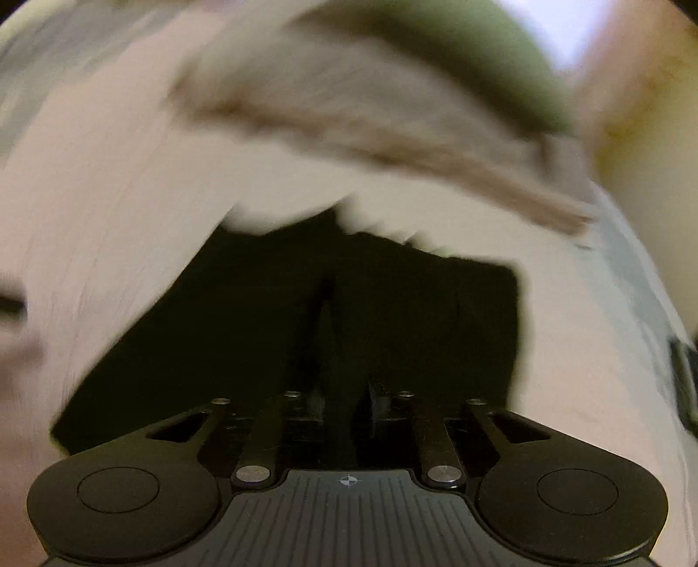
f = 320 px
What's the length of the vector from the spot at pixel (x=496, y=534) to the spot at pixel (x=500, y=415)?
Options: 0.007 meters | 0.013 meters | 0.024 meters | 0.046 meters

0.046 meters

Of the spot at pixel (x=90, y=241) and the spot at pixel (x=138, y=206), is the latter farther from the camera?
Options: No | Yes

Yes

Could you tell me how far apart the spot at pixel (x=90, y=241) and the spot at pixel (x=436, y=429) really are?
Options: 0.237 meters | 0.121 meters | 0.061 meters

0.237 meters

Need depth of the spot at pixel (x=500, y=415) from the camera.
Options: 0.367 meters | 0.079 meters | 0.171 meters | 0.789 meters

0.079 meters

Q: distance between the spot at pixel (x=501, y=477) and the spot at pixel (x=181, y=80)?
Options: 0.461 meters | 0.245 meters

0.461 meters

In this picture, how far from the camera is the spot at pixel (x=501, y=477)?
Options: 0.052 meters | 0.091 meters

0.052 meters

